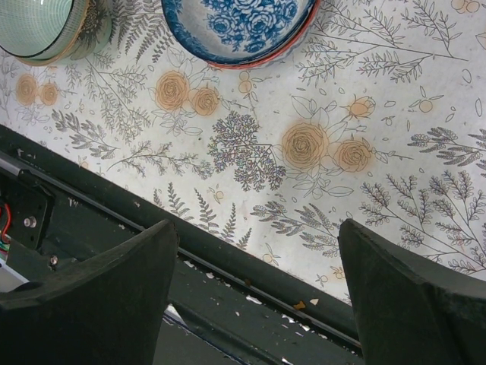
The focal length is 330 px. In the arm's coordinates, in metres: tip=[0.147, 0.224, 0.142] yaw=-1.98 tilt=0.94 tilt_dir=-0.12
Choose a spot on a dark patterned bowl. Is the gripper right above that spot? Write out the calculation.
Dark patterned bowl: at (230, 30)
Spot straight below the gripper: (319, 208)
Gap right in the picture ≈ -0.065 m
Gap up in the picture ≈ 0.148 m
Picture right, in the arm's axes = (cos(yaw), sin(yaw)) = (cos(-1.98), sin(-1.98)) = (-0.398, -0.917)
Picture up, in the arm's axes = (-sin(yaw), cos(yaw)) = (0.917, -0.398)
Move = gap right × picture right + gap up × picture up = -0.065 × (-0.398, -0.917) + 0.148 × (0.917, -0.398) = (0.162, 0.001) m
Target = tip + move = (0.147, 0.224) + (0.162, 0.001) = (0.309, 0.225) m
Length of the move = √(0.162² + 0.001²) = 0.162 m
Lined up (within 0.02 m)? 0.162 ≥ 0.02, so no
